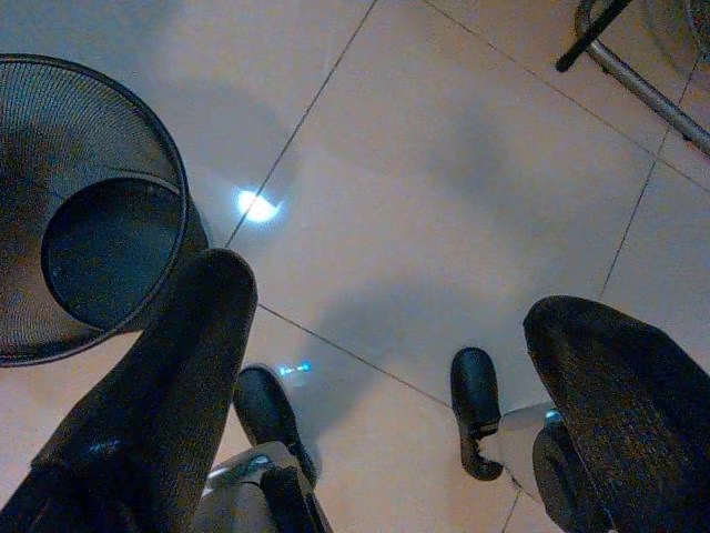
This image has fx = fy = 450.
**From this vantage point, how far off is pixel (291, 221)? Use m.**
0.653 m.

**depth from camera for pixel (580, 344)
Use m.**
0.082 m.

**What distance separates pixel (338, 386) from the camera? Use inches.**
25.3 in.

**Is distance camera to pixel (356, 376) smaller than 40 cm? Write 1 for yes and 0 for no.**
0

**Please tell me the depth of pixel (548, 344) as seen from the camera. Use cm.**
9.3 cm.

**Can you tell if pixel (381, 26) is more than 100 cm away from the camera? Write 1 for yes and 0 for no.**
0

